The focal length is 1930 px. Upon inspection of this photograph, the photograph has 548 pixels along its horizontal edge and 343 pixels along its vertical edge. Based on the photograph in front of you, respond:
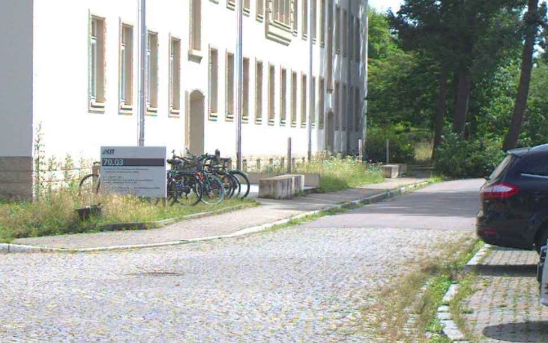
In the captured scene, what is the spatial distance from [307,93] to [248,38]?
44.5ft

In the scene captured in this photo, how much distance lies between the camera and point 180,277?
2134cm

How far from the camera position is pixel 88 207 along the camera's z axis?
34.4 meters

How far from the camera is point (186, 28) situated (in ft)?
167

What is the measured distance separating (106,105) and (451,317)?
26.1 m

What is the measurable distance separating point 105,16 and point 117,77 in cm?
194

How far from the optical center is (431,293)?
1929 cm

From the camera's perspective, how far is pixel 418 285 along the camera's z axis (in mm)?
19544

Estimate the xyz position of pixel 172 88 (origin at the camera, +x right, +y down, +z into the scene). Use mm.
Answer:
(-2619, -2107, 49444)

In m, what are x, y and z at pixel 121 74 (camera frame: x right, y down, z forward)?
(-3.45, -2.18, 43.71)

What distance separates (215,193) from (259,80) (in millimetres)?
21710

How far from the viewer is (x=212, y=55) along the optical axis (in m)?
54.6

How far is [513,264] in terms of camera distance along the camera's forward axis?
24.0 metres

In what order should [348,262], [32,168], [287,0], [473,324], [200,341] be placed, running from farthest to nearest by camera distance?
1. [287,0]
2. [32,168]
3. [348,262]
4. [473,324]
5. [200,341]

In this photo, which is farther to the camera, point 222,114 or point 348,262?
point 222,114

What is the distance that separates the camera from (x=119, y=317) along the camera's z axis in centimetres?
1630

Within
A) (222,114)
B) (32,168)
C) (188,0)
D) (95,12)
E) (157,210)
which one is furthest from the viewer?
(222,114)

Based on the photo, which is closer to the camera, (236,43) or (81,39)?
(81,39)

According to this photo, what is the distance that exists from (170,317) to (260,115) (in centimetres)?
4680

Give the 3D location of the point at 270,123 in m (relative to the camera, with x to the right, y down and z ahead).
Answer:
(-0.11, -1.60, 65.36)

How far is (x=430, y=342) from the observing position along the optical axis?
603 inches

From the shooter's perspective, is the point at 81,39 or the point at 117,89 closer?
the point at 81,39

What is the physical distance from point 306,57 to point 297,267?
51.1m
